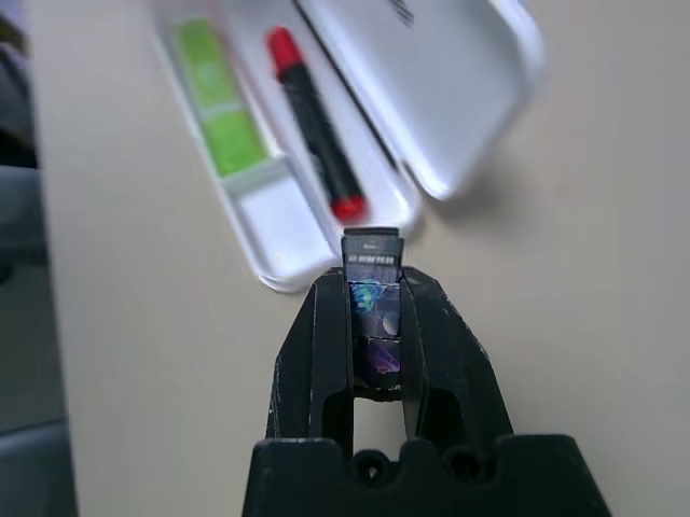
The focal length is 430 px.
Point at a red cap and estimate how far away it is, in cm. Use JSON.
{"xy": [350, 209], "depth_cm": 20.2}
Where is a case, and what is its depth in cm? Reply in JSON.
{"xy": [423, 81], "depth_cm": 18.6}
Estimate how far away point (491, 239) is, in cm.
20.8
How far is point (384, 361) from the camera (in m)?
0.109
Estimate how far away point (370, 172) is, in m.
0.214
